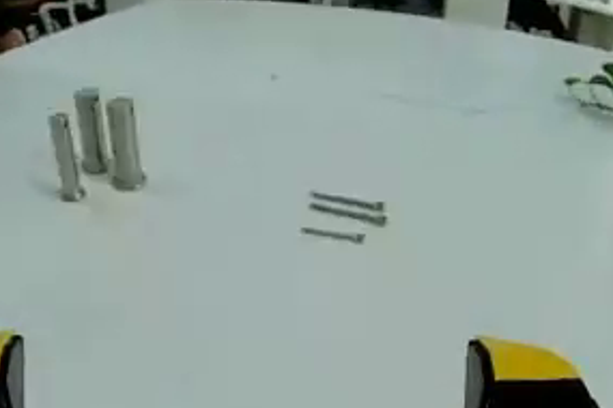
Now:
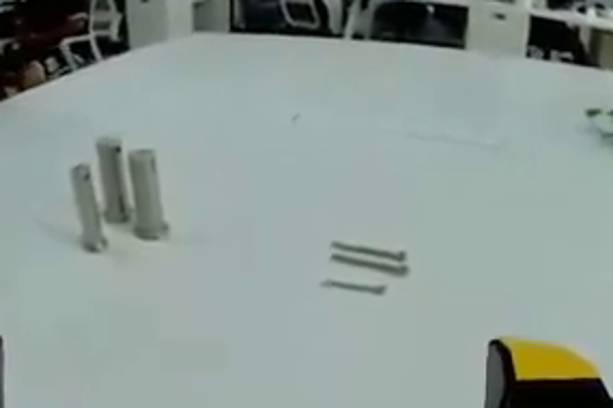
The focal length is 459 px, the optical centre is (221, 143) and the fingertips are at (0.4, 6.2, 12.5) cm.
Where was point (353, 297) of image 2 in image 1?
[331, 246]
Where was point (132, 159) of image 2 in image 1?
[110, 109]
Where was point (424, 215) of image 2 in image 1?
[403, 174]
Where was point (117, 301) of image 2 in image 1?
[96, 250]
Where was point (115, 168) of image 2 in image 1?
[93, 118]
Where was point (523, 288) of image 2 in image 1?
[501, 245]
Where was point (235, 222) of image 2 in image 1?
[213, 173]
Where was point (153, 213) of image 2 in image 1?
[131, 163]
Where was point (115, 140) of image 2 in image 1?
[93, 90]
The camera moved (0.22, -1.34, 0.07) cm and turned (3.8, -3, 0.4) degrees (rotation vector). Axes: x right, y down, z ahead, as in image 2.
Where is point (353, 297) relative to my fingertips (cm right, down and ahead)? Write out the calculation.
Same point in image 1: (331, 246)
Lens distortion: too large to triangulate
Estimated depth ≈ 25.7 cm
Right of the camera ≈ 8.0 cm
Down from the camera ≈ 9.3 cm
From the fingertips = (right, down, depth) - fingertips = (8.0, 9.3, 25.7) - (0.4, 6.2, 12.5) = (7.6, 3.1, 13.2) cm
Is that point where the fingertips would close? no
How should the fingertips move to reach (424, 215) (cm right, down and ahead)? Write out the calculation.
Same point in image 1: (403, 174)
Lens distortion: too large to triangulate
Estimated depth ≈ 33.4 cm
Right of the camera ≈ 16.1 cm
Down from the camera ≈ 5.8 cm
From the fingertips = (right, down, depth) - fingertips = (16.1, 5.8, 33.4) - (0.4, 6.2, 12.5) = (15.7, -0.4, 20.9) cm
Is that point where the fingertips would close? no
